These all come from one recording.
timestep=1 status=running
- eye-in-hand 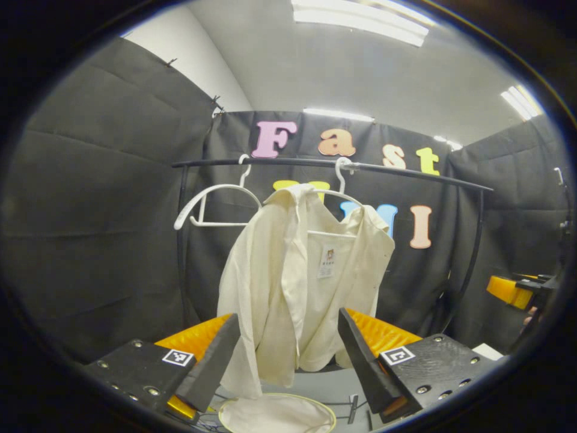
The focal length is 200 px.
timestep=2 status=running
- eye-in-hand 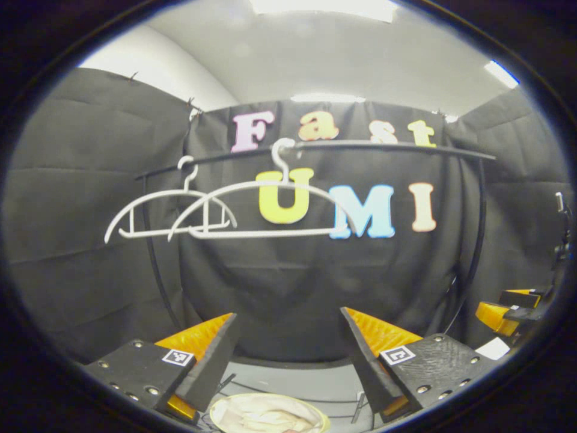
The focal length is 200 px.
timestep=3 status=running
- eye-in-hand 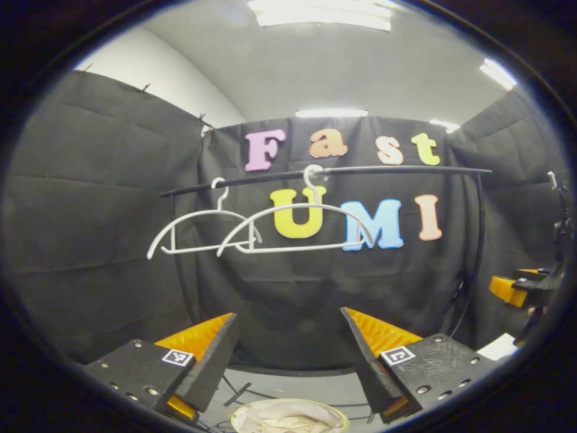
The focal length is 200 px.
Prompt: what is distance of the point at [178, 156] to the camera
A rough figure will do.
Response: 111 cm

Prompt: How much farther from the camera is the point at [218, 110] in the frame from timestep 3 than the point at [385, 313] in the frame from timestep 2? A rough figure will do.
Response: 102 cm

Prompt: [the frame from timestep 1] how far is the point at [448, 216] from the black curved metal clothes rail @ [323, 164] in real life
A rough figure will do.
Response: 111 cm

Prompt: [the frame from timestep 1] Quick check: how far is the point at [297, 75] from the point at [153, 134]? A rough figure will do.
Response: 198 cm

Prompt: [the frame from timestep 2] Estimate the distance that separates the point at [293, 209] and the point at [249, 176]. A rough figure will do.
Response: 32 cm

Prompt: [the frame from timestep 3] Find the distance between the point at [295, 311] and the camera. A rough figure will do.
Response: 90 cm

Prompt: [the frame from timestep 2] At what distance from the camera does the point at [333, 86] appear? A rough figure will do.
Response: 188 cm

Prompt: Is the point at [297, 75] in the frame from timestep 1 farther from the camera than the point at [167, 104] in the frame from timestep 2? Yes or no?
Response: Yes

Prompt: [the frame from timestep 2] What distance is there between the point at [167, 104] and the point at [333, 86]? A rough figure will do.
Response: 197 cm

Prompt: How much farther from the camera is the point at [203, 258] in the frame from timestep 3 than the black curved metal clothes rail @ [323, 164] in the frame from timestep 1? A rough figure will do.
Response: 56 cm

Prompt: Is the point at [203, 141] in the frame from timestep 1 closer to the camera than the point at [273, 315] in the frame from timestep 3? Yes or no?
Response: No

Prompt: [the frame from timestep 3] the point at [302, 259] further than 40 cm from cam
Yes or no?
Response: Yes

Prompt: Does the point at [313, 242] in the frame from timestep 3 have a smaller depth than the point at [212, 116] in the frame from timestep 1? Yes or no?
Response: Yes

